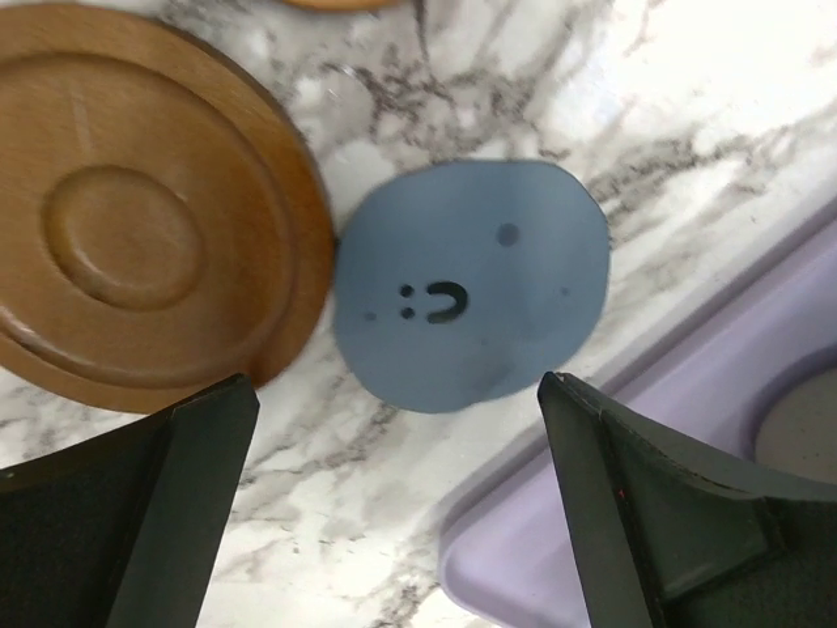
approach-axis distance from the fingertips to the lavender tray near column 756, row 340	2 centimeters
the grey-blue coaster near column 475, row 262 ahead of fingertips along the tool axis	3 centimeters
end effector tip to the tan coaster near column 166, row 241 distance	7 centimeters
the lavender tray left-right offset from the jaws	right 12 centimeters
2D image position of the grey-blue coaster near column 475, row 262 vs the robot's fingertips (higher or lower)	higher
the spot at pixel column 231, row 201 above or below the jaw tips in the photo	above
